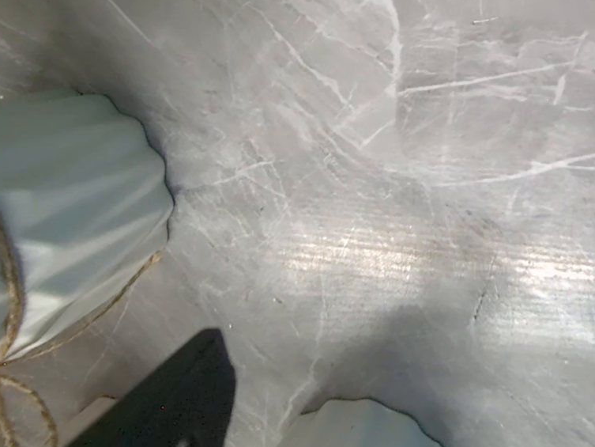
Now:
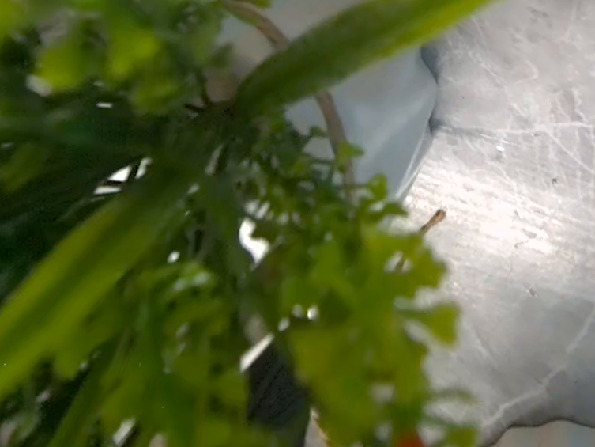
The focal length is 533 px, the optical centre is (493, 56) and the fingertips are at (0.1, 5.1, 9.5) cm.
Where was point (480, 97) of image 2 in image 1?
[195, 162]
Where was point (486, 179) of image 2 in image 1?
[219, 222]
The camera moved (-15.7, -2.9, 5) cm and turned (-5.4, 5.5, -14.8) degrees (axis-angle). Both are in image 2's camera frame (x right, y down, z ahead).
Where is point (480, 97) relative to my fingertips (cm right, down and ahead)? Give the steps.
Same point in image 1: (195, 162)
Lens distortion: small
Corrected for the turn = (195, 162) rotated by (5.4, -5.5, 14.8) degrees = (115, 26)
Shift in x = 115 - 480 = -365 px
Pixels from centre = 115 - 493 = -378 px
Depth = (focal length * move right - pixels from centre * move ahead) / shift = (533 * (-15.7) - (-378) * 5) / (-365) = (-8368.1 - (-1890)) / (-365) = -6478.1 / (-365) = 17.7 cm
Right of the camera = (x - centre x) * depth / focal length = (480 - 493) * 17.7 / 533 = -0.4 cm
Down from the camera = (y - centre y) * depth / focal length = (97 - 56) * 17.7 / 533 = 1.4 cm
Offset = (right, down, depth) - fingertips = (-0.4, 1.4, 17.7) - (0.1, 5.1, 9.5) = (-0.5, -3.7, 8.2) cm
If I closed now, would that point be between the fingertips? no
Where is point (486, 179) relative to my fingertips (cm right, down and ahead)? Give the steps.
Same point in image 1: (219, 222)
Lens distortion: small
Corrected for the turn = (219, 222) rotated by (5.4, -5.5, 14.8) degrees = (128, 93)
Shift in x = 128 - 486 = -358 px
Pixels from centre = 128 - 493 = -365 px
Depth = (focal length * move right - pixels from centre * move ahead) / shift = (533 * (-15.7) - (-365) * 5) / (-358) = (-8368.1 - (-1825)) / (-358) = -6543.1 / (-358) = 18.3 cm
Right of the camera ≈ -0.2 cm
Down from the camera ≈ 3.9 cm
Offset = (right, down, depth) - fingertips = (-0.2, 3.9, 18.3) - (0.1, 5.1, 9.5) = (-0.3, -1.2, 8.8) cm
If I closed now, would that point be between the fingertips? no
